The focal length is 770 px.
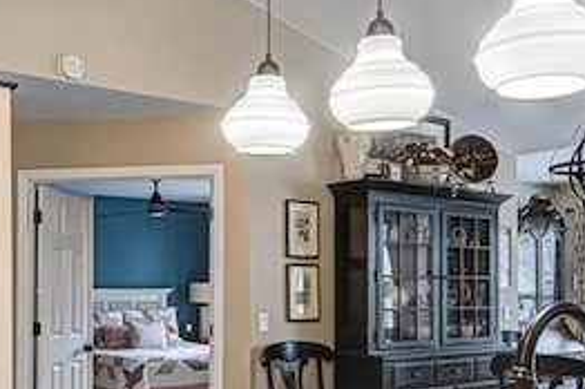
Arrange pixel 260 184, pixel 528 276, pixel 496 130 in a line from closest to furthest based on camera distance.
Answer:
1. pixel 260 184
2. pixel 496 130
3. pixel 528 276

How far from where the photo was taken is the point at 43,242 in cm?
466

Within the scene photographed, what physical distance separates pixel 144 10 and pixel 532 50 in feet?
10.5

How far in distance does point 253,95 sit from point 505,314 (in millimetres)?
4696

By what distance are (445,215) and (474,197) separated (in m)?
0.34

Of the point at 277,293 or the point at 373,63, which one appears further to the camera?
the point at 277,293

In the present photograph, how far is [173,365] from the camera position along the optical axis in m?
5.78

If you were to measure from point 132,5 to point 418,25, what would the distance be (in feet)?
5.37

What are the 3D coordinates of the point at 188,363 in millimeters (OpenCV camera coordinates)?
(-820, 1328, 5915)

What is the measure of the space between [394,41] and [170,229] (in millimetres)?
7330

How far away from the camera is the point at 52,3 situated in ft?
12.8

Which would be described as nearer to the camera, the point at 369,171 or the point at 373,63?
the point at 373,63

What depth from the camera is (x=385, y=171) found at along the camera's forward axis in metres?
5.11

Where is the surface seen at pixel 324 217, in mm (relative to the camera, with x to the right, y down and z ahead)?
(197, 161, 5021)

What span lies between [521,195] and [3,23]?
6041mm

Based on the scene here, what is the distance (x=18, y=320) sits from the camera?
4.58 metres

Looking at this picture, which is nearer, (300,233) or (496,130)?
(300,233)

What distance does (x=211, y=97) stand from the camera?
4.50m

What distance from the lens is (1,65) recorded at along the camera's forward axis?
3698 millimetres

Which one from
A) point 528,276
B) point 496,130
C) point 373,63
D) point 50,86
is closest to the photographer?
point 373,63

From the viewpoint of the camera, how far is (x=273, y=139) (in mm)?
2088

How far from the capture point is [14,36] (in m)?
3.76

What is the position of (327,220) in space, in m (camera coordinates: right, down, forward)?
(0.21, 0.18, 5.03)
